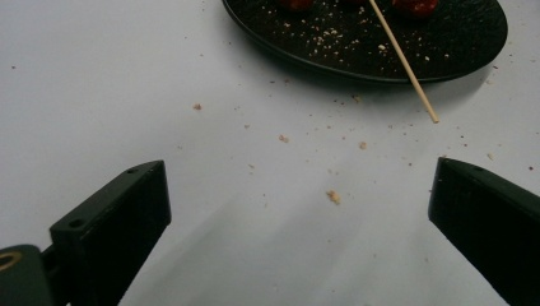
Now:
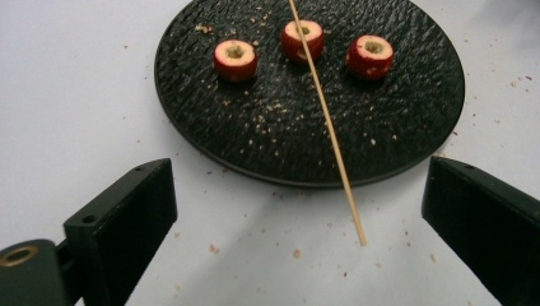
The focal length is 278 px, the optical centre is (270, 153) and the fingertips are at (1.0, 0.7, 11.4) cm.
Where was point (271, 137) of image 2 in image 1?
[333, 50]
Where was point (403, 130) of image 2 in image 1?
[452, 52]
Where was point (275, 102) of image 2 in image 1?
[331, 29]
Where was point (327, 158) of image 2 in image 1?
[388, 67]
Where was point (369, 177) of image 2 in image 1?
[431, 78]
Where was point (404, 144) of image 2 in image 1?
[457, 59]
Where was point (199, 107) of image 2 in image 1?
[264, 24]
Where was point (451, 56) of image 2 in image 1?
[490, 1]
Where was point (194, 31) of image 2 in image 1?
out of view
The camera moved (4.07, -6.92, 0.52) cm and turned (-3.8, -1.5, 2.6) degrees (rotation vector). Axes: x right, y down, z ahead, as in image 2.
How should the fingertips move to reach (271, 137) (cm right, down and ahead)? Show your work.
In image 1: (333, 50)
Lens distortion: small
Corrected for the turn = (333, 50) rotated by (3.8, 1.5, -2.6) degrees = (337, 25)
Disparity in y = 25 - 137 = -112 px
Pixels from centre = 25 - 153 = -128 px
Depth = (focal length * move down - pixels from centre * move ahead) / disparity = (278 * (-6.92) - (-128) * 0.52) / (-112) = (-1923.76 - (-66.56)) / (-112) = -1857.2 / (-112) = 16.6 cm
Right of the camera = (x - centre x) * depth / focal length = (271 - 270) * 16.6 / 278 = 0.1 cm
Down from the camera = (y - centre y) * depth / focal length = (137 - 153) * 16.6 / 278 = -1.0 cm
Offset = (right, down, depth) - fingertips = (0.1, -1.0, 16.6) - (1.0, 0.7, 11.4) = (-0.9, -1.7, 5.2) cm
Between the fingers? no
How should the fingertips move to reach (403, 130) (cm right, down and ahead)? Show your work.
In image 1: (452, 52)
Lens distortion: small
Corrected for the turn = (452, 52) rotated by (3.8, 1.5, -2.6) degrees = (463, 20)
Disparity in y = 20 - 130 = -110 px
Pixels from centre = 20 - 153 = -133 px
Depth = (focal length * move down - pixels from centre * move ahead) / disparity = (278 * (-6.92) - (-133) * 0.52) / (-110) = (-1923.76 - (-69.16)) / (-110) = -1854.6 / (-110) = 16.9 cm
Right of the camera = (x - centre x) * depth / focal length = (403 - 270) * 16.9 / 278 = 8.1 cm
Down from the camera = (y - centre y) * depth / focal length = (130 - 153) * 16.9 / 278 = -1.4 cm
Offset = (right, down, depth) - fingertips = (8.1, -1.4, 16.9) - (1.0, 0.7, 11.4) = (7.1, -2.1, 5.5) cm
Between the fingers? no
